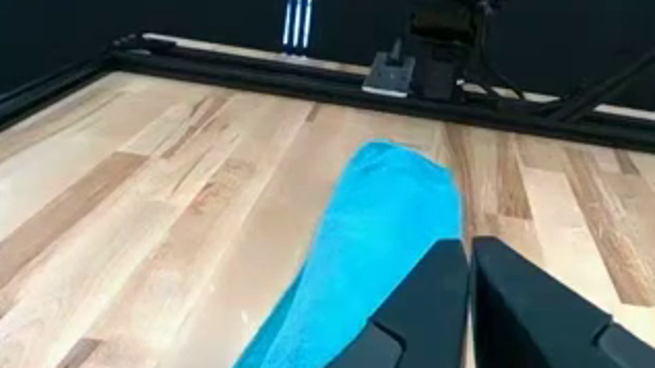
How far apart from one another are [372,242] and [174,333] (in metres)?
0.12

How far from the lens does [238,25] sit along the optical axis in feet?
4.34

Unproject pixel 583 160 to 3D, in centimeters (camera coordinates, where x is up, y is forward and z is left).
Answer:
(2.6, 70.2, -28.0)

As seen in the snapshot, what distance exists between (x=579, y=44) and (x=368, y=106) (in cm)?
63.7

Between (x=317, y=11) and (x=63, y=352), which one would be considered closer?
(x=63, y=352)

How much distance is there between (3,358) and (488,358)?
331mm

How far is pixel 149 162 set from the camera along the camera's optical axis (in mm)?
597

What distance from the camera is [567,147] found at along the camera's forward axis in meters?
0.73

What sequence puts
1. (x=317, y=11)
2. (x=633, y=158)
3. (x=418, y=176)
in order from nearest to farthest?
(x=418, y=176)
(x=633, y=158)
(x=317, y=11)

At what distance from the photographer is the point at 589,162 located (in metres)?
0.70

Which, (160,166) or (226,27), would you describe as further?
(226,27)

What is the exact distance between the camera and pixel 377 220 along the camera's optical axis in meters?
0.44

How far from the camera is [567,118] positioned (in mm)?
788

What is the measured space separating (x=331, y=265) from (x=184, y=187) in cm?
21.3

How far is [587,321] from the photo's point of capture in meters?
0.07

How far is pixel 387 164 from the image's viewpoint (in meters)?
0.53

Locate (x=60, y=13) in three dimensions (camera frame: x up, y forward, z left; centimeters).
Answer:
(33.2, 135.5, 51.1)

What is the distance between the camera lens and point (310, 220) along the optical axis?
524 mm

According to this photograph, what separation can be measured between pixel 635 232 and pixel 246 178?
33.6 cm

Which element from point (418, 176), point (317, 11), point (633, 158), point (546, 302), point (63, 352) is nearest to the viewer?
point (546, 302)

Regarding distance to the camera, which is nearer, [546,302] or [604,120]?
[546,302]

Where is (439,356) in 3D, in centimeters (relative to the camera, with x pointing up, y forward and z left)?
(-1.7, 6.6, -1.1)

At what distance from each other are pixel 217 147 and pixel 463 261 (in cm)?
56.2
